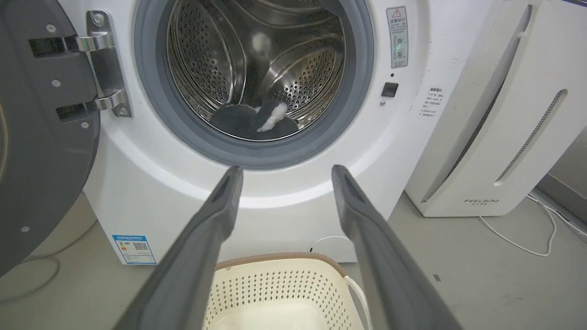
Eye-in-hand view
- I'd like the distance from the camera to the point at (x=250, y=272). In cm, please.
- 45.2 cm.
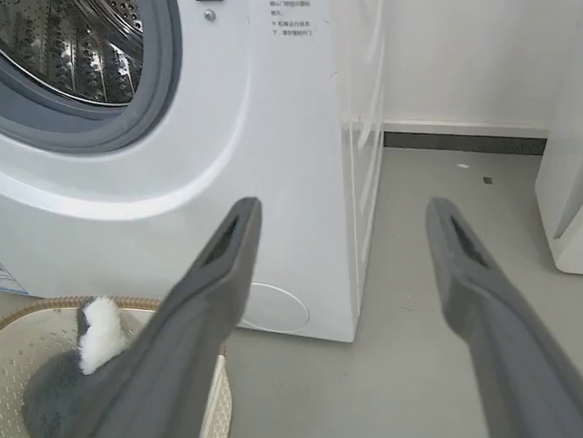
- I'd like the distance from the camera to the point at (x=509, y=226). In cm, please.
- 72.7 cm.
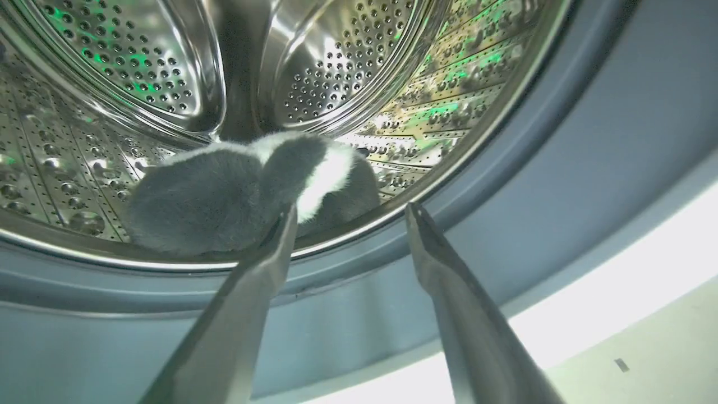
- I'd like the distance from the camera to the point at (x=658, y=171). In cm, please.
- 10.0 cm.
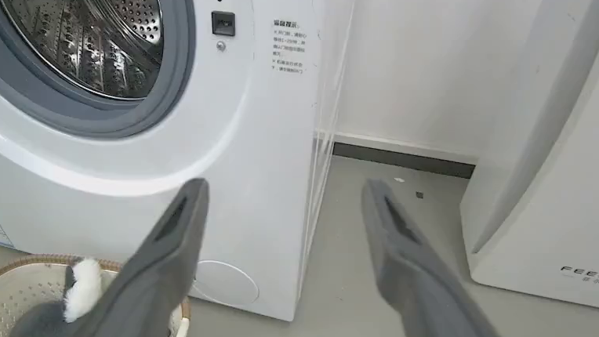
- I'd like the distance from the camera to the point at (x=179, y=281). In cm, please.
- 8.5 cm.
